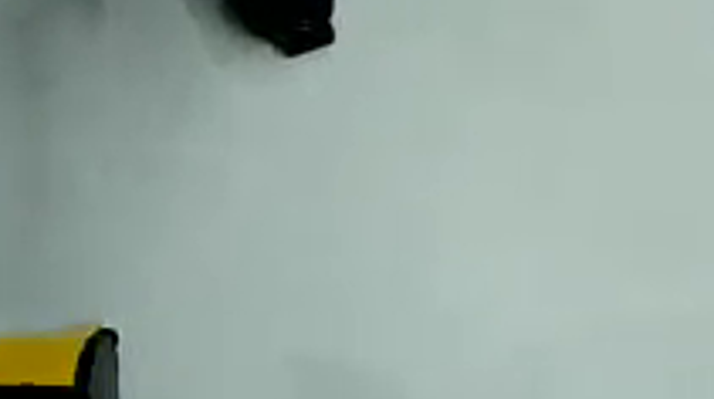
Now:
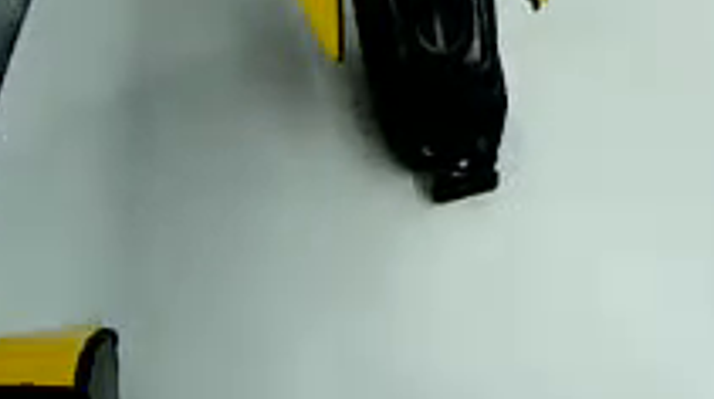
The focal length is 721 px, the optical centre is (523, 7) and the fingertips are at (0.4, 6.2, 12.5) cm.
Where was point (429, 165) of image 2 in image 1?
[280, 32]
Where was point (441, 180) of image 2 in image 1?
[290, 38]
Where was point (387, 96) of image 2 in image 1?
out of view
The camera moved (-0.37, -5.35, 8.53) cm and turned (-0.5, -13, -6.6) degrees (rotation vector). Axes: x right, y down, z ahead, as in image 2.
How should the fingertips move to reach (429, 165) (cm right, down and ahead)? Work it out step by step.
Match in image 1: (280, 32)
Lens distortion: small
Corrected for the turn = (280, 32) rotated by (0.5, 13, 6.6) degrees = (451, 7)
Shift in y = 7 - 165 = -158 px
Pixels from centre = 7 - 7 = 0 px
Depth = (focal length * move down - pixels from centre * move ahead) / shift = (721 * (-5.35) - 0 * 8.53) / (-158) = (-3857.35 - 0) / (-158) = -3857.35 / (-158) = 24.4 cm
Right of the camera: about -3.2 cm
Down from the camera: about 5.5 cm
From the fingertips = (right, down, depth) - fingertips = (-3.2, 5.5, 24.4) - (0.4, 6.2, 12.5) = (-3.6, -0.7, 11.9) cm
Between the fingers? no
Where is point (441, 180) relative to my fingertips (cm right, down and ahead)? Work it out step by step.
Match in image 1: (290, 38)
Lens distortion: small
Corrected for the turn = (290, 38) rotated by (0.5, 13, 6.6) degrees = (459, 14)
Shift in y = 14 - 180 = -166 px
Pixels from centre = 14 - 7 = 7 px
Depth = (focal length * move down - pixels from centre * move ahead) / shift = (721 * (-5.35) - 7 * 8.53) / (-166) = (-3857.35 - 59.71) / (-166) = -3917.06 / (-166) = 23.6 cm
Right of the camera = (x - centre x) * depth / focal length = (441 - 523) * 23.6 / 721 = -2.7 cm
Down from the camera = (y - centre y) * depth / focal length = (180 - 7) * 23.6 / 721 = 5.7 cm
From the fingertips = (right, down, depth) - fingertips = (-2.7, 5.7, 23.6) - (0.4, 6.2, 12.5) = (-3.1, -0.5, 11.1) cm
Between the fingers? no
